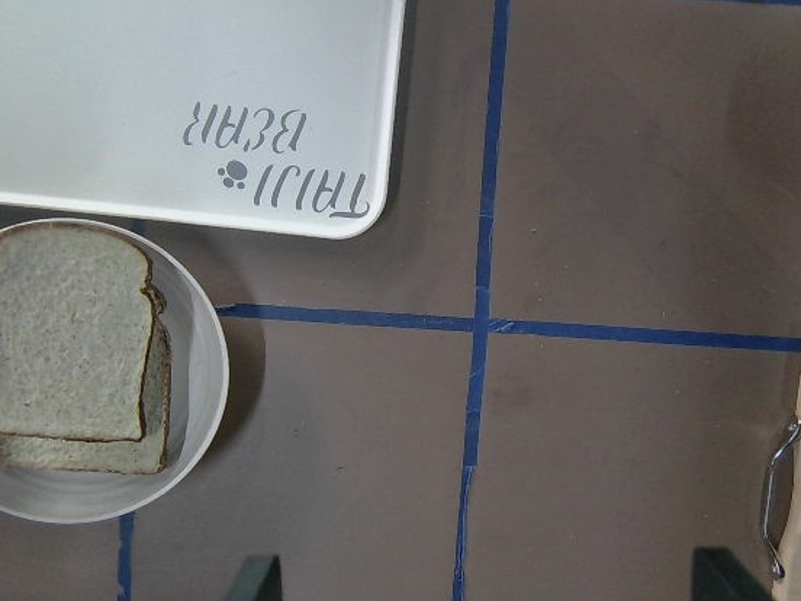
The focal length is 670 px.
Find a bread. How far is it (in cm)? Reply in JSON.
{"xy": [67, 302], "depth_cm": 43.0}
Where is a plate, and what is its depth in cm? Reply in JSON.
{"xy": [47, 497], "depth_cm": 47.2}
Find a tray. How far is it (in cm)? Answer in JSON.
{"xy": [199, 99], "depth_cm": 46.4}
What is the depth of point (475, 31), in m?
0.461
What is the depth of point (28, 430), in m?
0.437
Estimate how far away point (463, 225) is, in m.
0.470
